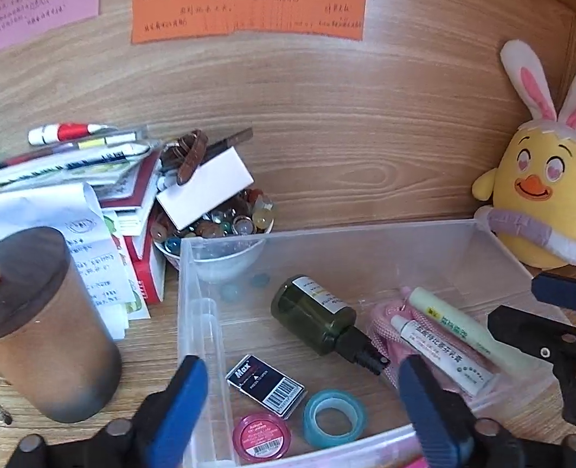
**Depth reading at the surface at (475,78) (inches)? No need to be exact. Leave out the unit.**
12

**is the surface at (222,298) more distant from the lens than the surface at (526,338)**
Yes.

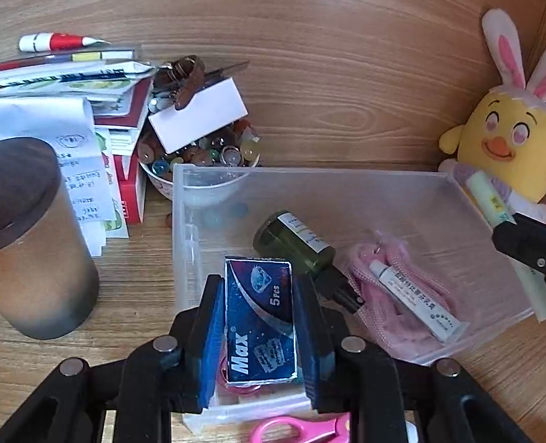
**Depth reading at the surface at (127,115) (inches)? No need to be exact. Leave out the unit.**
7

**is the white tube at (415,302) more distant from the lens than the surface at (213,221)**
No.

